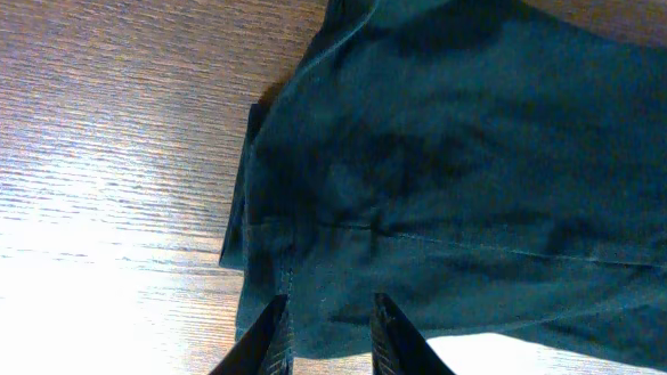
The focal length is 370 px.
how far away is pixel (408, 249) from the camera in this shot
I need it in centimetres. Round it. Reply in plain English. 15 centimetres from the camera.
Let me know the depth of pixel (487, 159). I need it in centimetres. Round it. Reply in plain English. 14 centimetres from the camera.
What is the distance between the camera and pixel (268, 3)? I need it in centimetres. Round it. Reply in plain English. About 11 centimetres from the camera.
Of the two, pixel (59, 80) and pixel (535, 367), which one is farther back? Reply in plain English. Pixel (535, 367) is further.
